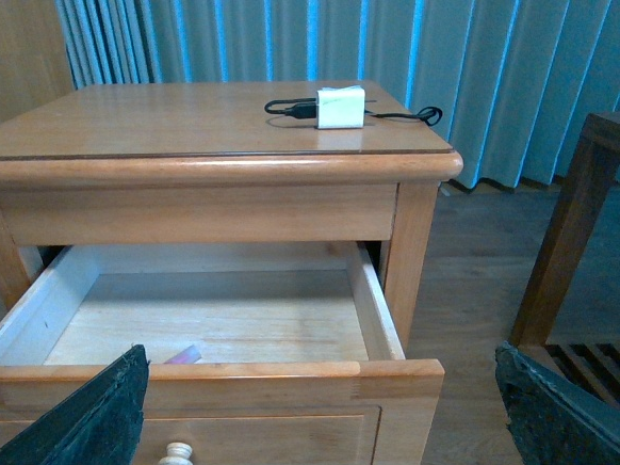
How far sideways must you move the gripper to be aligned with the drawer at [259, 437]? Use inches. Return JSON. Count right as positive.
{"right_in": -0.9}
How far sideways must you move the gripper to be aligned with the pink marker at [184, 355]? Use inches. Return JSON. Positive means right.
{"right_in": -4.1}
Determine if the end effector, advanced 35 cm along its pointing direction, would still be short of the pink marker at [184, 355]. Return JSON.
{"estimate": false}
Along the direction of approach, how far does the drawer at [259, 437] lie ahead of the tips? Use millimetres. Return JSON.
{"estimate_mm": 125}
